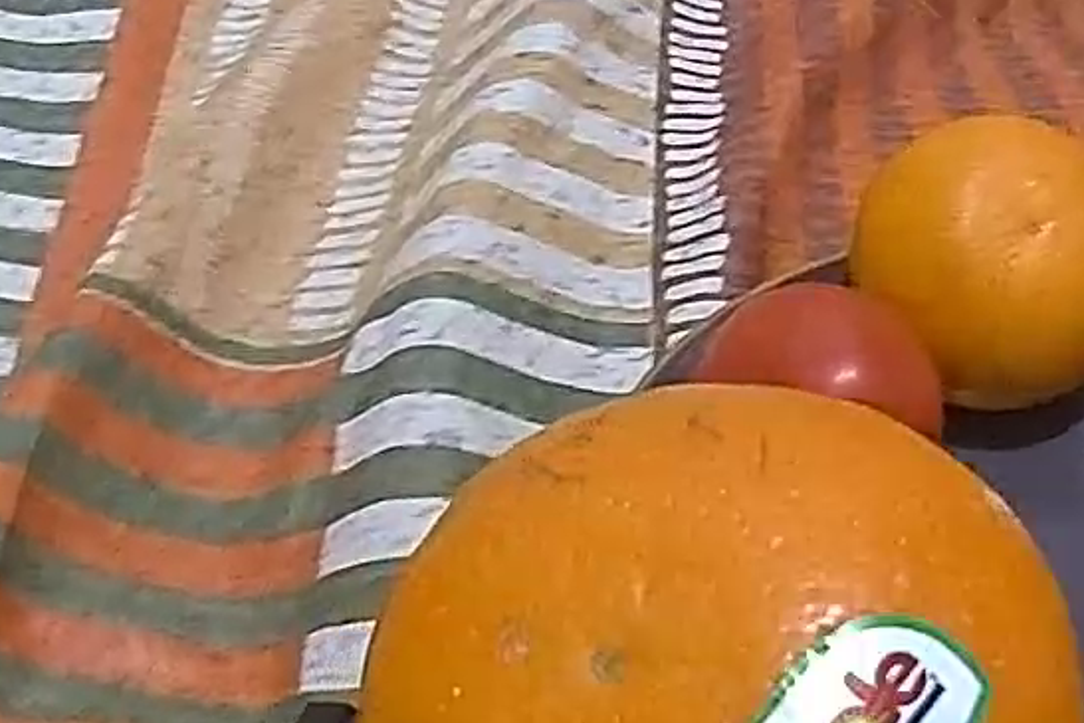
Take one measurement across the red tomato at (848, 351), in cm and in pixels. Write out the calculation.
True span ≈ 4.1 cm
Edges: (719, 321), (935, 372)
Apparent span = √((935 - 719)² + (372 - 321)²) = 222 px
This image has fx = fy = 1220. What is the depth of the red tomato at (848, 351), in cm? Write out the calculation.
Depth = focal length · true span / apparent span = 1220 · 4.1 / 222 = 22.5 cm
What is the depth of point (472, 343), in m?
0.25
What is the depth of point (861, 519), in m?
0.09
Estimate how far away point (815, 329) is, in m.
0.22
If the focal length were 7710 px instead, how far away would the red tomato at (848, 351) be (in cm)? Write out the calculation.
Depth = focal length · true span / apparent span = 7710 · 4.1 / 222 = 142.4 cm
